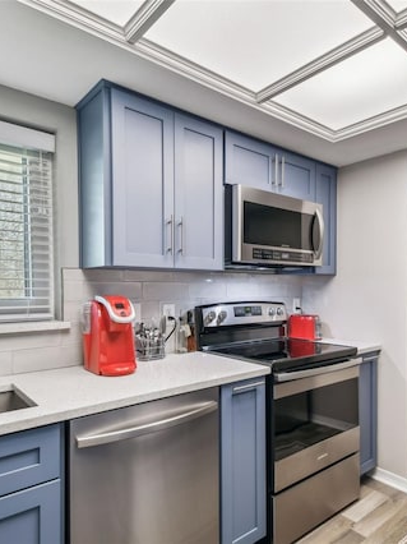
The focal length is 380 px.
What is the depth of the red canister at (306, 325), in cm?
272.0
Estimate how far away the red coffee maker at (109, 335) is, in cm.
167.6
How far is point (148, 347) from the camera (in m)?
1.981
